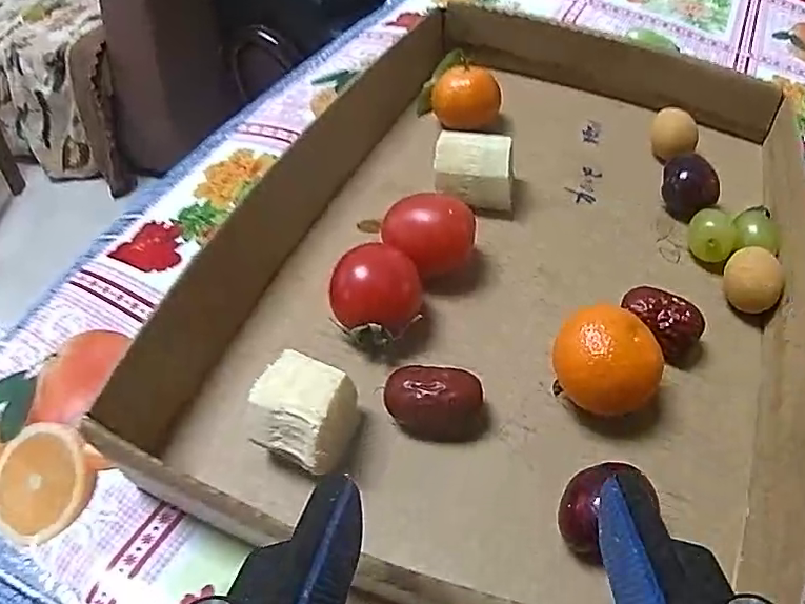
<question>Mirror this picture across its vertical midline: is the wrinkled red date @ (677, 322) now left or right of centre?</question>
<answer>left</answer>
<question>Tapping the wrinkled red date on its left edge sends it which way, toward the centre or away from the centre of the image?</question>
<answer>away from the centre</answer>
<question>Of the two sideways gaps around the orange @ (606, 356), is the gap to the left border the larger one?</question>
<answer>yes</answer>
